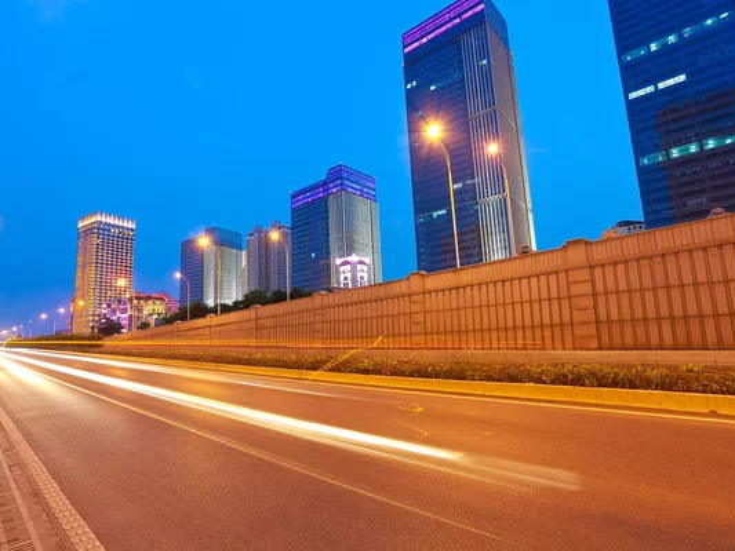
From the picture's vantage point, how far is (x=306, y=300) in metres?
35.0

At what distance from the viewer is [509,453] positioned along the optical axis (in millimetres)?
6189

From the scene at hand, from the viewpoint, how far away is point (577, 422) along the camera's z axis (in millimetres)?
8185

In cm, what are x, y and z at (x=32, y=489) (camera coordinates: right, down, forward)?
(-460, 295, 568)

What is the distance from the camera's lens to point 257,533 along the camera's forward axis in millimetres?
4007

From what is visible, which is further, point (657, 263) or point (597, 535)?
point (657, 263)

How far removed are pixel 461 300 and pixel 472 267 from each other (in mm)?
1951

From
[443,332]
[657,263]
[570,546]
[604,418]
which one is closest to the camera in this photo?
[570,546]

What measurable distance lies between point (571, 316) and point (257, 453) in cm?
1625

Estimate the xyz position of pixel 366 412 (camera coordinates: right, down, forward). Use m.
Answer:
(-0.03, 3.32, 9.94)

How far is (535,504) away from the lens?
4359mm

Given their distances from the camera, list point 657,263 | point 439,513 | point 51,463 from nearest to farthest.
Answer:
point 439,513, point 51,463, point 657,263

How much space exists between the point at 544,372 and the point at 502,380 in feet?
4.12

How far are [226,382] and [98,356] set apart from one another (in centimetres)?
4277

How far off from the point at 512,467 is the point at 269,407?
7.11 metres

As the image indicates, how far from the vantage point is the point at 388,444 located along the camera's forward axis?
694 cm

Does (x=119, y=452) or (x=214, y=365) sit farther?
(x=214, y=365)

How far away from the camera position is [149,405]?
11928 millimetres

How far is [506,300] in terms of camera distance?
21.1 meters

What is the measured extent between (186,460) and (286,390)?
836cm

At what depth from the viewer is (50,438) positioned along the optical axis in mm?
8578

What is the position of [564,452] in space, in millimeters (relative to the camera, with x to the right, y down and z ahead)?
(2983, 2686, 6211)
